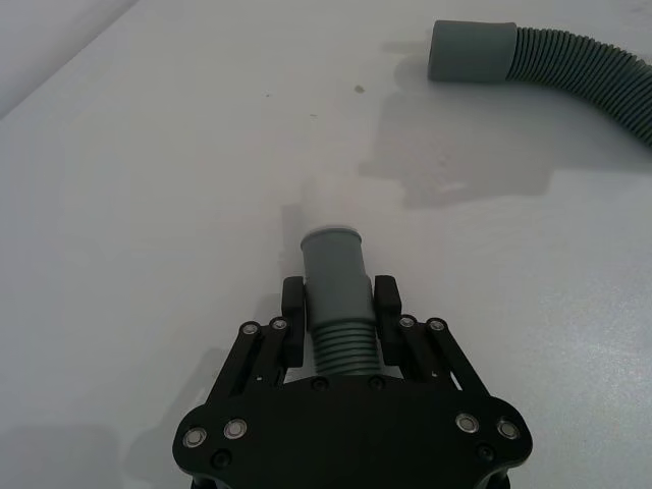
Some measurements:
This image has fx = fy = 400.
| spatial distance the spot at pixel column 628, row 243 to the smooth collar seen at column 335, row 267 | 5.2 in |
